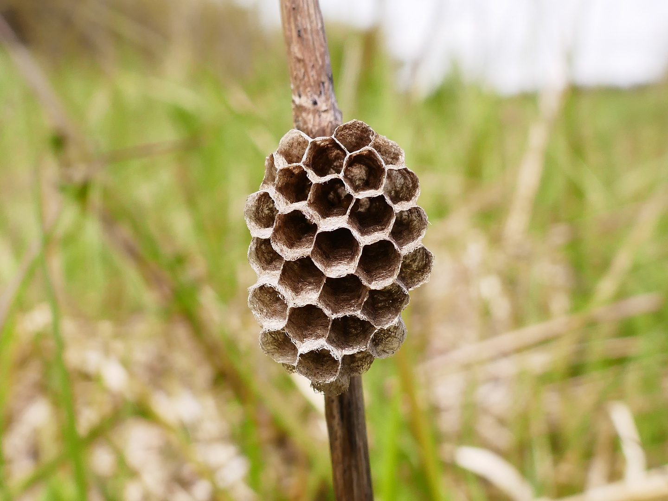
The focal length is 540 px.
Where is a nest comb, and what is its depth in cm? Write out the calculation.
Position in the image: (335, 253)
Edges: (324, 393), (344, 124)
Size in pixels = sqrt((344 - 324)^2 + (393 - 124)^2) = 270 px
Physical size ≈ 2.9 cm
Depth = focal length * physical size / size in pixels = 540 * 2.9 / 270 = 5.8 cm
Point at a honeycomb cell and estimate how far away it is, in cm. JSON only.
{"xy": [336, 253], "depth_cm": 6.3}
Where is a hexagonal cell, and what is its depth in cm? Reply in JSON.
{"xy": [343, 295], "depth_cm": 6.1}
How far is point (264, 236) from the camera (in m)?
0.057
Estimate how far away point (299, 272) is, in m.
0.062
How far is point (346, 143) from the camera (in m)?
0.058
